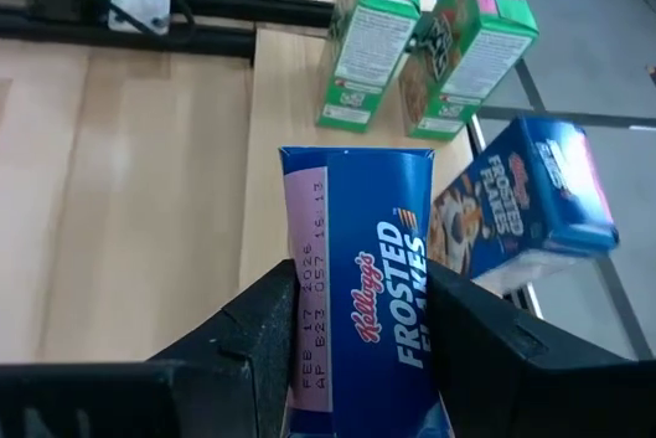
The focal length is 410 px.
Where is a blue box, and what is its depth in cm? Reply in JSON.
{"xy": [522, 222], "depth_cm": 21.0}
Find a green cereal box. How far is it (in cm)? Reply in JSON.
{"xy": [478, 35], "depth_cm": 25.4}
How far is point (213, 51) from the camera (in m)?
0.392
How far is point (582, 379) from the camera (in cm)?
4.8
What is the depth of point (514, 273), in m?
0.236
